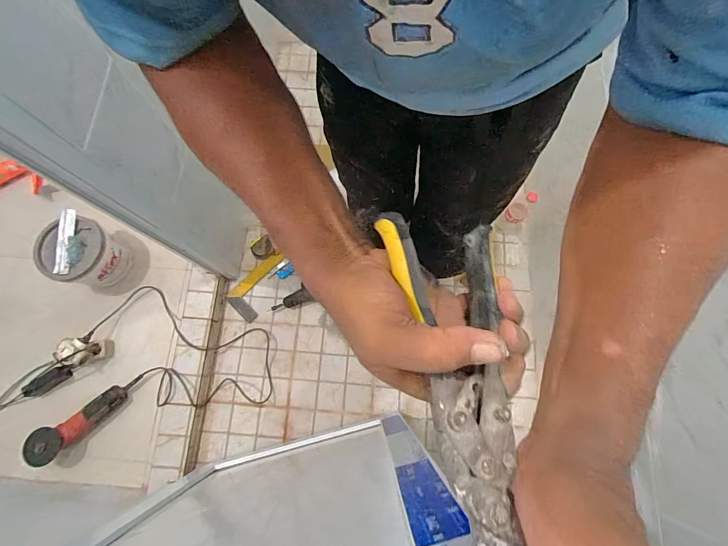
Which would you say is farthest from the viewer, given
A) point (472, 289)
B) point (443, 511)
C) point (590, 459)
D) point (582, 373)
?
point (443, 511)

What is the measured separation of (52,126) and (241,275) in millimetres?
753

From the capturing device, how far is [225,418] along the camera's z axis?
1061mm

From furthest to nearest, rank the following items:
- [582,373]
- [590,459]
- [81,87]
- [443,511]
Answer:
[81,87], [443,511], [582,373], [590,459]

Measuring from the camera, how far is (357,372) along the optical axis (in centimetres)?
112.1

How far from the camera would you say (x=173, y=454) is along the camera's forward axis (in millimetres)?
982

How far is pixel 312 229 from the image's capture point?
0.262m

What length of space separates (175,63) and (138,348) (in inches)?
45.70

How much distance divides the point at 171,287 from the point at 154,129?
0.656m

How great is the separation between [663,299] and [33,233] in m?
1.895

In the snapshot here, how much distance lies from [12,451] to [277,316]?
0.904 meters

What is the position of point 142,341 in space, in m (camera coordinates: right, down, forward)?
(-0.730, 0.227, 1.181)

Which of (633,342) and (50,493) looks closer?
(633,342)

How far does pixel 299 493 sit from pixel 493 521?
2.949 ft

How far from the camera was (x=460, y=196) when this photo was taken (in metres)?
0.628

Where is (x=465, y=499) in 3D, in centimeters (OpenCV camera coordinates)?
(5.6, 12.4, 19.6)

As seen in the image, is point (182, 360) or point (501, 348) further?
point (182, 360)

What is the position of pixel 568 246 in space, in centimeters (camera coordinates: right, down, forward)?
(14.3, -1.9, 25.0)

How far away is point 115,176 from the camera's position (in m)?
0.625

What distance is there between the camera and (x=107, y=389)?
3.568 ft

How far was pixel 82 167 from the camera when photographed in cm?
54.1

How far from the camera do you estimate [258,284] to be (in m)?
1.197
